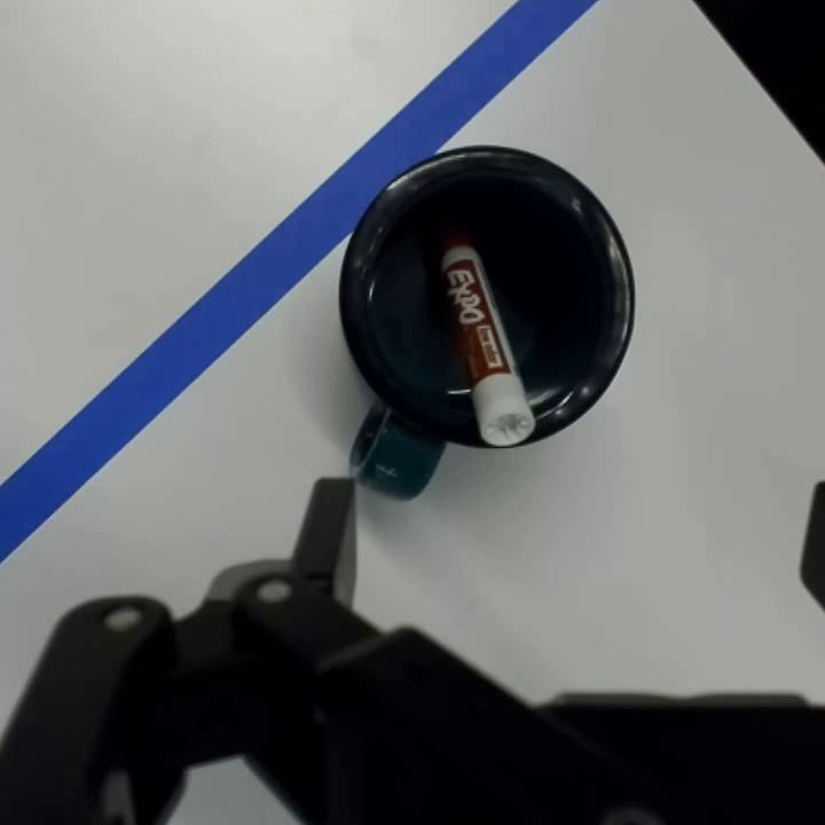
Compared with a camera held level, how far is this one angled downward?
82 deg
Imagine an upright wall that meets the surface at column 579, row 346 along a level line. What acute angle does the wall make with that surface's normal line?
86 deg
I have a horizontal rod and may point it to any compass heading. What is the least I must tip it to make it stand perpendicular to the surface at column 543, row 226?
7 deg
